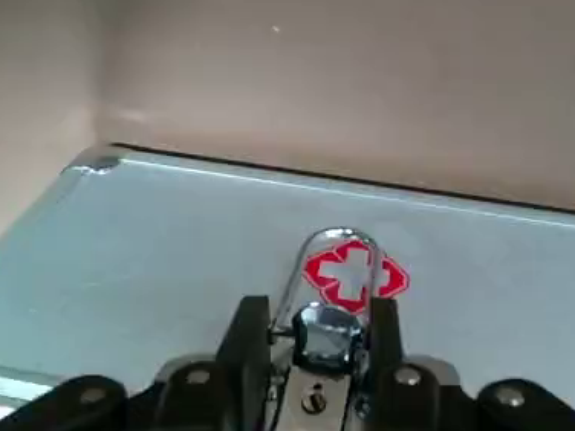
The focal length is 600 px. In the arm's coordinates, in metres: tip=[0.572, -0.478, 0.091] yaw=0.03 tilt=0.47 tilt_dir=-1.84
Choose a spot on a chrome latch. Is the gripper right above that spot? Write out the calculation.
Chrome latch: pixel (346, 278)
Going straight down, the gripper lands at: (321, 329)
Gap right in the picture ≈ 0.001 m
Gap up in the picture ≈ -0.012 m, ignoring height (the point only appears above the landing spot because of the viewpoint)
Picture right, in the arm's axes = (cos(yaw), sin(yaw)) = (cos(0.03), sin(0.03)) = (1.000, 0.030)
Picture up, in the arm's axes = (-sin(yaw), cos(yaw)) = (-0.030, 1.000)
Move = gap right × picture right + gap up × picture up = 0.001 × (1.000, 0.030) + (-0.012) × (-0.030, 1.000) = (0.001, -0.012) m
Goal = tip + move = (0.572, -0.478) + (0.001, -0.012) = (0.573, -0.490) m
Distance to move = √(0.001² + (-0.012)²) = 0.012 m
Lined up (within 0.02 m)? 0.012 < 0.02, so yes
